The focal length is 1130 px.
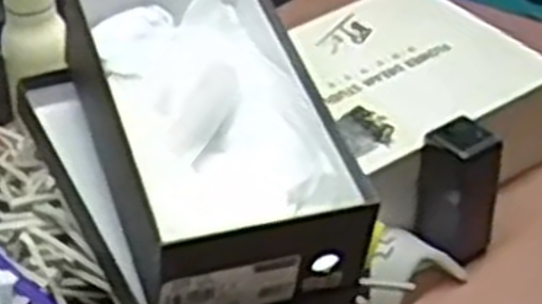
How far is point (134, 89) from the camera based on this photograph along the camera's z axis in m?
0.84

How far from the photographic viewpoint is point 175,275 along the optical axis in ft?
2.44

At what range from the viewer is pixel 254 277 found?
774mm

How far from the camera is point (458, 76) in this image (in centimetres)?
113.7

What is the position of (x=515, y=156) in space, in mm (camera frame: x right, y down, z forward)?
(245, 4, 1156)

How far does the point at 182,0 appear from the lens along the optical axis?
0.96 meters

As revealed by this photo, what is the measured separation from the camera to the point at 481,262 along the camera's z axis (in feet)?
3.52

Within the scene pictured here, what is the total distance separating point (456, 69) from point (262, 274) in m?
0.45

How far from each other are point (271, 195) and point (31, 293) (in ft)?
0.63

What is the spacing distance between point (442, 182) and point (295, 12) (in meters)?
0.47

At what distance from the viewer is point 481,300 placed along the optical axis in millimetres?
1050

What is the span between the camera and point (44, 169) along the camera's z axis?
3.074 ft

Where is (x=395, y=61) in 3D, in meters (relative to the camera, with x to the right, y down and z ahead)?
(0.124, -0.090, 1.134)

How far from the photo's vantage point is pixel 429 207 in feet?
3.42

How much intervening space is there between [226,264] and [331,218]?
77 millimetres

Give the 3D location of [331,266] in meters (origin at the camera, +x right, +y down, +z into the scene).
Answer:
(0.042, 0.081, 0.795)

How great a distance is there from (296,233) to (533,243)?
0.42 m
